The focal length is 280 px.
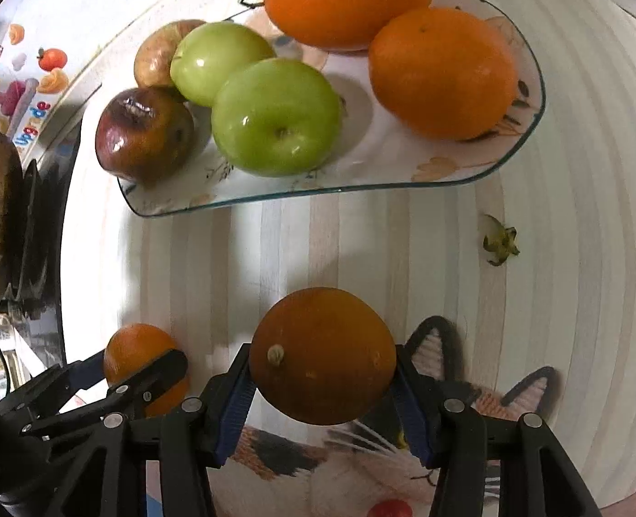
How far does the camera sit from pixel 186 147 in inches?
6.00

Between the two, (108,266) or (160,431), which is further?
(108,266)

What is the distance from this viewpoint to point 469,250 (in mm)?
115

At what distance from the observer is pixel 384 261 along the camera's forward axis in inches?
5.06

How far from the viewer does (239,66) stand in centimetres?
10.8

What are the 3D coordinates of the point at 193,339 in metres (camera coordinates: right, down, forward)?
(-0.080, 0.051, 0.164)

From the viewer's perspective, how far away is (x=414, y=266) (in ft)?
0.406

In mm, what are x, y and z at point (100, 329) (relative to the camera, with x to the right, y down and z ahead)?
(-215, 65, 211)

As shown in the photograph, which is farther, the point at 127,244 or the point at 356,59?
the point at 127,244

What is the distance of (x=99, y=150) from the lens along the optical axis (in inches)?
4.73

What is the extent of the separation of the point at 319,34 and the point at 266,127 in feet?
0.197

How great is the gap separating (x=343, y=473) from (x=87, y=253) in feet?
1.010

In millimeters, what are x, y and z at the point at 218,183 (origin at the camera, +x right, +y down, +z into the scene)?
(-55, -42, 146)

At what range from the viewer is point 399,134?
0.120 metres

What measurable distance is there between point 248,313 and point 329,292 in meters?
0.071

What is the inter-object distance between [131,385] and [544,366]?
202 millimetres

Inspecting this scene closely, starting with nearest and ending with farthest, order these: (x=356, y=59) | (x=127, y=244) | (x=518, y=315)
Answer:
1. (x=518, y=315)
2. (x=356, y=59)
3. (x=127, y=244)

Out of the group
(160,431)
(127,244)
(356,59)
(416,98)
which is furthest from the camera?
(127,244)

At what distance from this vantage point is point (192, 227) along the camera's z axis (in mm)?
170

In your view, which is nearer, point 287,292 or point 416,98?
point 416,98

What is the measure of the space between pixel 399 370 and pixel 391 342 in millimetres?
11

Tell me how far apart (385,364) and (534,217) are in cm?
10.0

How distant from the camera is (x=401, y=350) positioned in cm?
10.0
